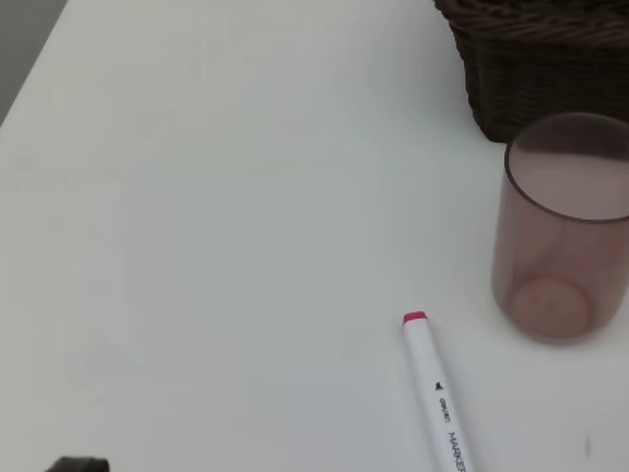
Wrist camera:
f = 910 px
| the point at (x=74, y=148) z distance from camera | 50.2 centimetres |
| camera depth of the point at (x=293, y=448) | 37.5 centimetres |
| the point at (x=565, y=387) depth estimate | 38.8 centimetres |
| distance camera to the point at (x=554, y=107) | 45.7 centimetres |
| the point at (x=491, y=244) distance from the point at (x=565, y=387) | 8.4 centimetres |
| the point at (x=53, y=238) observed depth | 45.9 centimetres |
